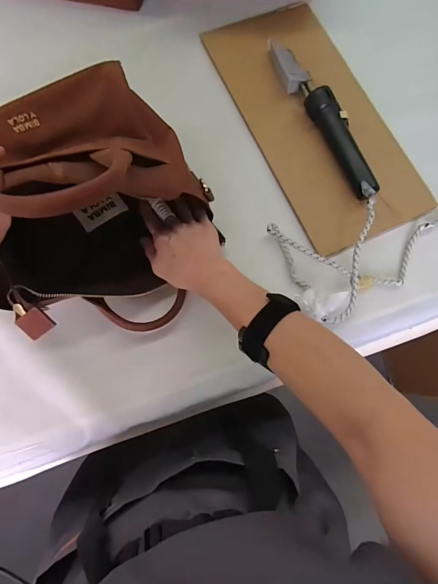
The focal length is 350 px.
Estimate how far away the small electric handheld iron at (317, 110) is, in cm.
48.4
